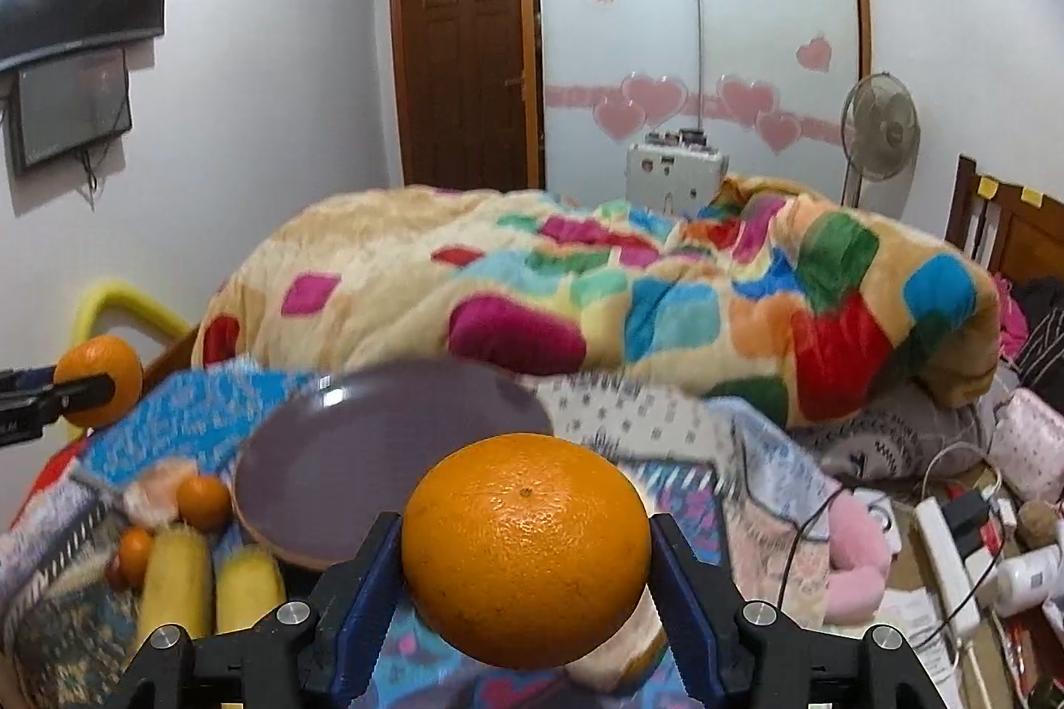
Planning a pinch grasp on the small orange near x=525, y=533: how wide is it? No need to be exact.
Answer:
6 cm
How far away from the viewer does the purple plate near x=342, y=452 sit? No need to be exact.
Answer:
28 cm
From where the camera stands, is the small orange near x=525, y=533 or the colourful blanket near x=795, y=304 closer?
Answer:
the small orange
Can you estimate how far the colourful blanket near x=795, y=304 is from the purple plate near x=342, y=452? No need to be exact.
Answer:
54 cm
